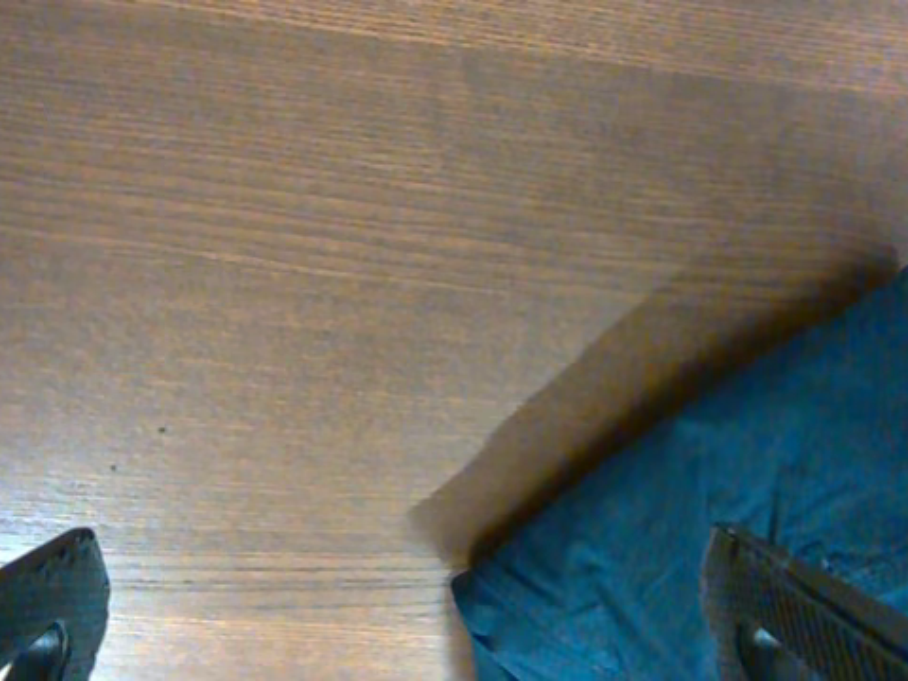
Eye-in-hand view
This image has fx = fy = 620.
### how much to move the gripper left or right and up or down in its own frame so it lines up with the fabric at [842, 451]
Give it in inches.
7.1 in right and 3.1 in down.

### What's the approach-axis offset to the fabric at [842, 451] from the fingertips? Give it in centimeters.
Approx. 13.7 cm.

